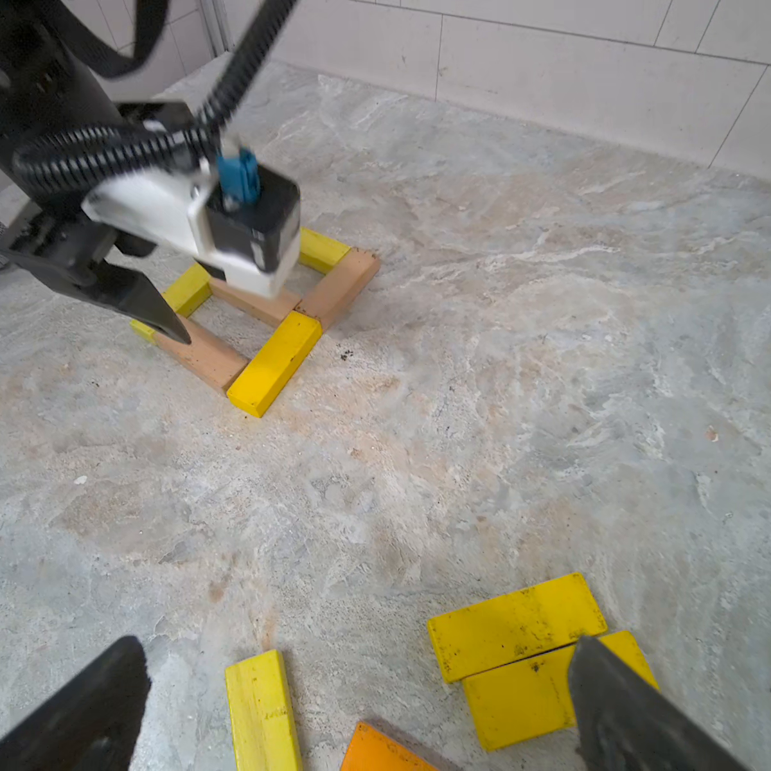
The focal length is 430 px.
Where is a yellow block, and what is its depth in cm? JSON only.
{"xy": [542, 617], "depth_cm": 23.4}
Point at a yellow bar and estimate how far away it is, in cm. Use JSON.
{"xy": [268, 373], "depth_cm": 33.9}
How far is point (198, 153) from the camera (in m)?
0.167
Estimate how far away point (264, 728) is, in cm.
22.2
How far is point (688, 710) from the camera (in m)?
0.218
